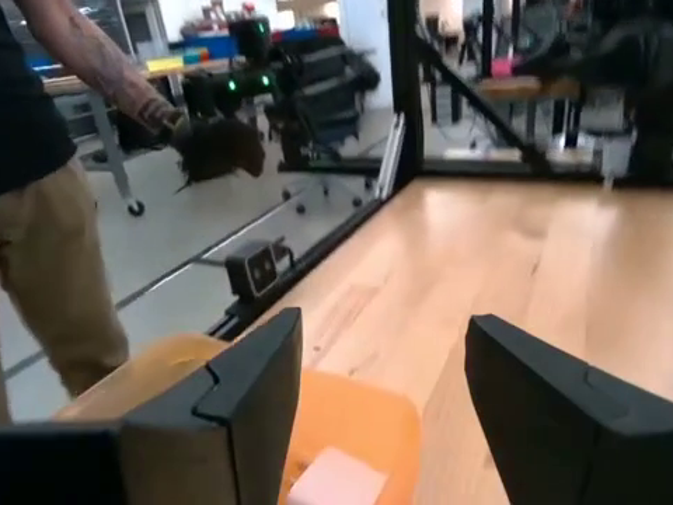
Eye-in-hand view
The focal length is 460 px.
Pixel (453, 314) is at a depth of 40.1 cm.
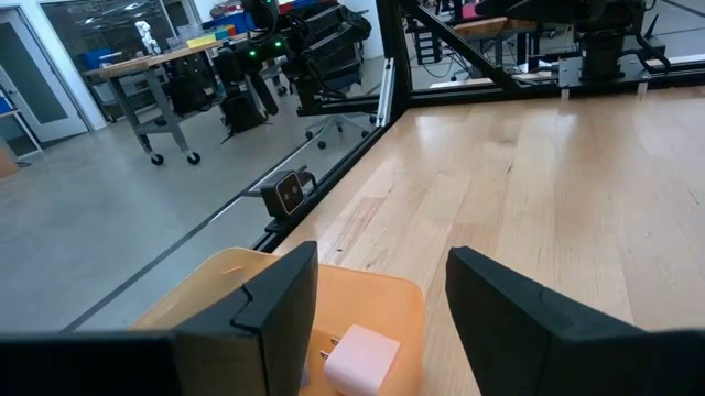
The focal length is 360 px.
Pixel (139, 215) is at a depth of 259.9 cm.
